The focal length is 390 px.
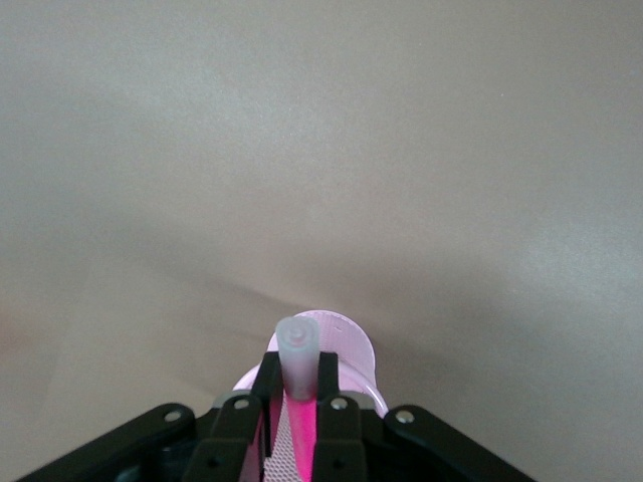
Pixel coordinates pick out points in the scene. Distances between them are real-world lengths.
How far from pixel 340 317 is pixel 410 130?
14.3cm

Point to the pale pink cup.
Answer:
(354,354)

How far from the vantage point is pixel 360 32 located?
10.51 inches

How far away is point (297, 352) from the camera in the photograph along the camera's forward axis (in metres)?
0.137

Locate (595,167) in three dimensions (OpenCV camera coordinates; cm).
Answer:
(18.6, -5.4, 26.5)

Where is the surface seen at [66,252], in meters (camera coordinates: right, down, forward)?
(-0.199, 0.006, 0.298)

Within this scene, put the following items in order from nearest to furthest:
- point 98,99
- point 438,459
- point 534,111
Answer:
point 438,459 → point 534,111 → point 98,99

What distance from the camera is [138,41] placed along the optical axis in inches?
10.94

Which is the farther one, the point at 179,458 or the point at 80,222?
the point at 80,222

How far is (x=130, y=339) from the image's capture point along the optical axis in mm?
301

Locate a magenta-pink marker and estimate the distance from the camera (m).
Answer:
(303, 427), 0.164 m

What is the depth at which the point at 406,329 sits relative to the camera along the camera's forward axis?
0.936 feet

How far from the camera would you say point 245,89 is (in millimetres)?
276

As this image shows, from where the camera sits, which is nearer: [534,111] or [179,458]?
[179,458]

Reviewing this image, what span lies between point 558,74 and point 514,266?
0.133 meters

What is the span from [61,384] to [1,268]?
0.337 feet

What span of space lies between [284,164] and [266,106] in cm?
4.2

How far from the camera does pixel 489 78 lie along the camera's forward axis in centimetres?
26.4

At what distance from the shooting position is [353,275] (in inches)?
11.19
